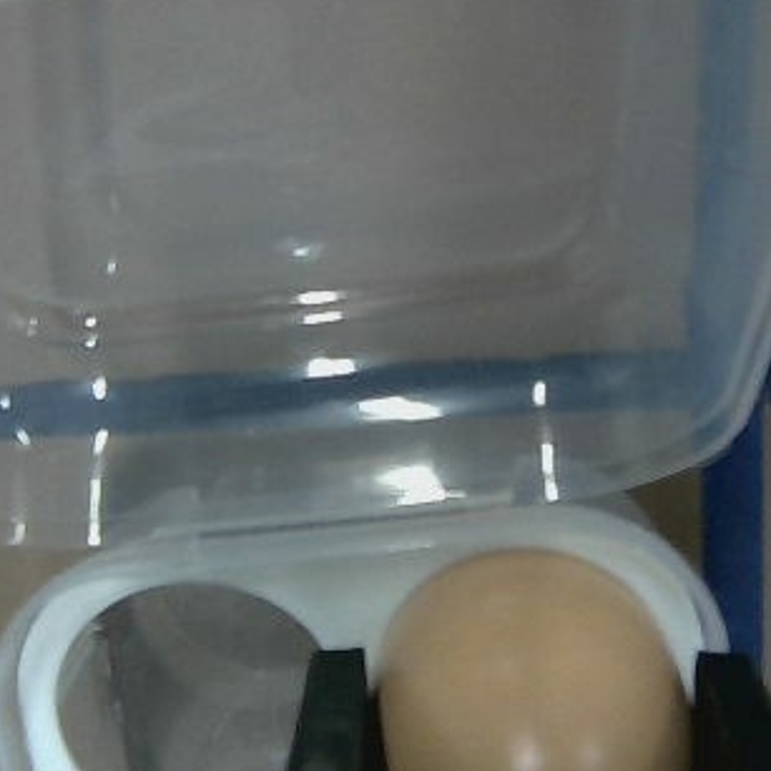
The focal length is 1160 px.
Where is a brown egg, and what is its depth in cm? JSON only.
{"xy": [536, 734], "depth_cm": 13.5}
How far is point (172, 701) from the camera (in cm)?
18.6
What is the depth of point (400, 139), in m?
0.176
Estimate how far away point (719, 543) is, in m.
0.189
